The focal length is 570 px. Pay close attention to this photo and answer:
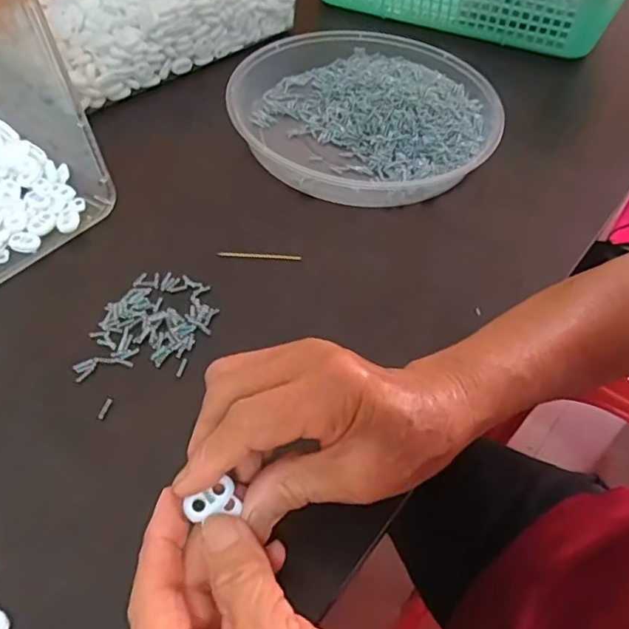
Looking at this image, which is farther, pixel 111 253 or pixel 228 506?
pixel 111 253

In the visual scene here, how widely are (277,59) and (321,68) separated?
0.156 ft

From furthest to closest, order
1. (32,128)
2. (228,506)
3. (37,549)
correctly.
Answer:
(32,128), (37,549), (228,506)

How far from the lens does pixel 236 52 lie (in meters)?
0.585

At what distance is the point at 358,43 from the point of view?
55.1 cm

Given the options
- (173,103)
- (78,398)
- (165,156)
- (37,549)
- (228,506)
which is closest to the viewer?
(228,506)

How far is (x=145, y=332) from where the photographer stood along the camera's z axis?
0.368 m

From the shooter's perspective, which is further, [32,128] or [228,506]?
[32,128]

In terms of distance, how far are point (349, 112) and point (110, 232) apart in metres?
0.235

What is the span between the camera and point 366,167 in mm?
476

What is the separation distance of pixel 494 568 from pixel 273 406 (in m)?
0.297

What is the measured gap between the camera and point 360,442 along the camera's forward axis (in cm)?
23.5

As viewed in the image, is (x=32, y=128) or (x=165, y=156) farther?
(x=165, y=156)

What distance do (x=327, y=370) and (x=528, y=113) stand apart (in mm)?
620

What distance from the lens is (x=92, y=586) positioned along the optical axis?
0.930 feet

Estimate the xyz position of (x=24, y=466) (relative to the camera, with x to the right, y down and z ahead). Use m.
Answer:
(-0.154, 0.079, 0.315)

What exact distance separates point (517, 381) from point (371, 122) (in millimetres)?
295

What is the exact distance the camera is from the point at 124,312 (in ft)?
1.235

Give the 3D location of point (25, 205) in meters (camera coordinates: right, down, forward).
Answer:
(-0.211, -0.081, 0.418)

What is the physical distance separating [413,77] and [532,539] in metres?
0.390

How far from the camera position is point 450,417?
25.8cm

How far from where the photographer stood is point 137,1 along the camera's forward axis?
51.0 cm

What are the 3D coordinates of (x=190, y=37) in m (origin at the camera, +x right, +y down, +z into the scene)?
(-0.119, -0.268, 0.532)
